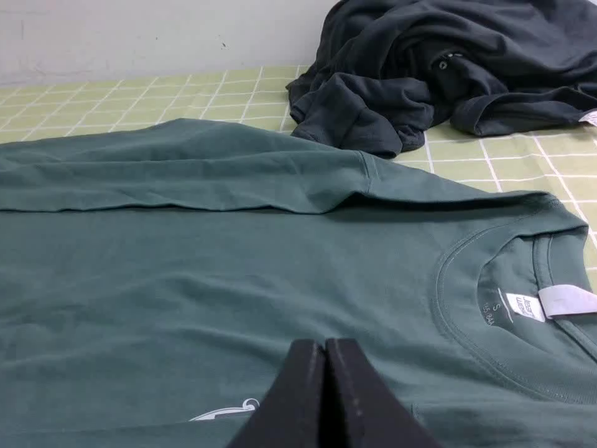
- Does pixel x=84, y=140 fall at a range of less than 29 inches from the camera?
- yes
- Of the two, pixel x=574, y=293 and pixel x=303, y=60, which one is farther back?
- pixel x=303, y=60
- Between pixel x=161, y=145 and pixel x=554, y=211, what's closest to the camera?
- pixel x=554, y=211
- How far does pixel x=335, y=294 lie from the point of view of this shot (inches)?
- around 13.3 inches
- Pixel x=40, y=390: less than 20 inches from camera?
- yes
